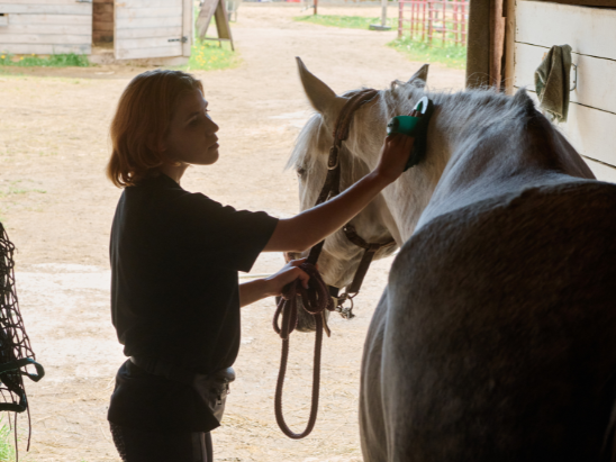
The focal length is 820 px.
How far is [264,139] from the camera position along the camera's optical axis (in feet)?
32.4

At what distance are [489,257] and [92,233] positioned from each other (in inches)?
235

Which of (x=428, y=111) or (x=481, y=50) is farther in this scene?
(x=481, y=50)

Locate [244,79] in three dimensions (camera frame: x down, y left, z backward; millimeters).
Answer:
(-2537, 1058, -13782)

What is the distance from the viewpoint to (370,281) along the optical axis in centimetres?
603

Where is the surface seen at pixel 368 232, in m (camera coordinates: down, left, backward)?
(0.00, -0.18, -2.46)

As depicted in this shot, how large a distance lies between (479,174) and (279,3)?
29.6m

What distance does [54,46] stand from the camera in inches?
582

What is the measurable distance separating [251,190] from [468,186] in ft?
20.4

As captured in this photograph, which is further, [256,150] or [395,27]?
[395,27]

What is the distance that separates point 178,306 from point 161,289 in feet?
0.17

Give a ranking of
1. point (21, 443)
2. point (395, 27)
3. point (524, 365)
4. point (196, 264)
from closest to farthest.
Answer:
point (524, 365) → point (196, 264) → point (21, 443) → point (395, 27)

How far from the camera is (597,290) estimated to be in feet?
3.28

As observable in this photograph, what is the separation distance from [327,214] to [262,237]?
169 millimetres

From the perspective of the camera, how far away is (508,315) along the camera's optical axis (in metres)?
1.04

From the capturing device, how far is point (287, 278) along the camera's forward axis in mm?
2152

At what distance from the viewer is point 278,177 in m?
8.26

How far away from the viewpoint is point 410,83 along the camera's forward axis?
2.32 metres

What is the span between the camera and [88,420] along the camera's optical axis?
402 cm

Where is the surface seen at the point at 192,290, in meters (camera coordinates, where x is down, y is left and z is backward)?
(0.13, 0.25, -1.81)

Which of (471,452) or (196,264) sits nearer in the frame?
(471,452)

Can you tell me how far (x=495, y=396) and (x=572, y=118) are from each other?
2554 mm

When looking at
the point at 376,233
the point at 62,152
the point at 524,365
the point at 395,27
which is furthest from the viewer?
the point at 395,27
